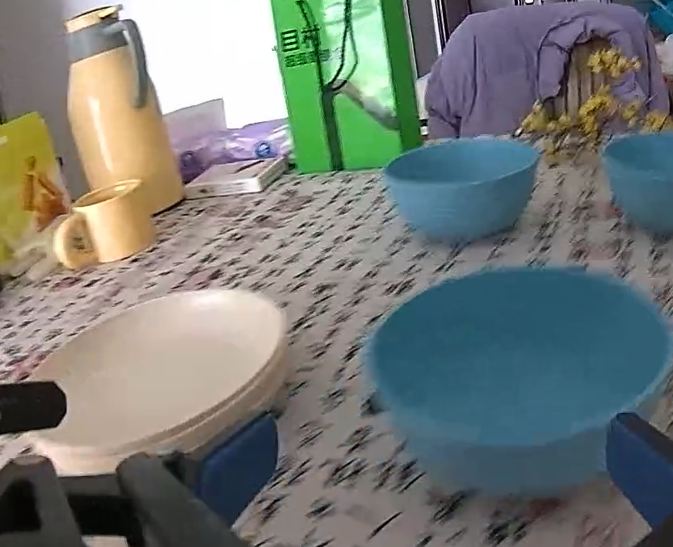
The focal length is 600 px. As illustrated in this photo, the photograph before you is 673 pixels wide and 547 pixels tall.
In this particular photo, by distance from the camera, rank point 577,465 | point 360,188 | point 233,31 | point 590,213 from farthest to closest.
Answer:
point 233,31, point 360,188, point 590,213, point 577,465

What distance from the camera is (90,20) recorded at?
2.451 feet

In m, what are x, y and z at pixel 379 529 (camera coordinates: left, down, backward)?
(-0.017, 0.124, -0.273)

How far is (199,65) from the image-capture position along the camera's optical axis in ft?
10.78

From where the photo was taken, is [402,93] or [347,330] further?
[402,93]

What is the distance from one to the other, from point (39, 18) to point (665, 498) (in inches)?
179.02

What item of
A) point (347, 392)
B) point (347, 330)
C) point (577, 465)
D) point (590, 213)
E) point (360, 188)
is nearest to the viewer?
point (577, 465)

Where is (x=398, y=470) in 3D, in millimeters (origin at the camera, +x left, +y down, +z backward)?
(-31, 105, -307)

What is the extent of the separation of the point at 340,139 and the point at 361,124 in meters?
0.04

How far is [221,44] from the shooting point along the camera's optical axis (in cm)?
316.7

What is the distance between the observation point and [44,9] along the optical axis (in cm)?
357.2

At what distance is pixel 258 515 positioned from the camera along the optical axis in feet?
0.98

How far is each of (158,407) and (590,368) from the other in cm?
28.7

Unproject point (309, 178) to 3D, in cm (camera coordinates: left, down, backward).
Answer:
(4.0, -13.6, -85.8)

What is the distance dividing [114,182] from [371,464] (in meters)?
0.65

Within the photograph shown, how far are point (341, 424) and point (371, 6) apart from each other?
58.8 centimetres

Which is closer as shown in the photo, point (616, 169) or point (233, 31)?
point (616, 169)

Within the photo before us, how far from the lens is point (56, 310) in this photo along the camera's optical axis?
61.0cm

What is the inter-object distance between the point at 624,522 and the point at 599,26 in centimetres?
123.6

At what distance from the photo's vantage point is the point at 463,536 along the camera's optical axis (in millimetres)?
257

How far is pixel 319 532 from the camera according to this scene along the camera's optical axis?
28.0 cm

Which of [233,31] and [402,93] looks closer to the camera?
[402,93]

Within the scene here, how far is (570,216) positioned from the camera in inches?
22.04
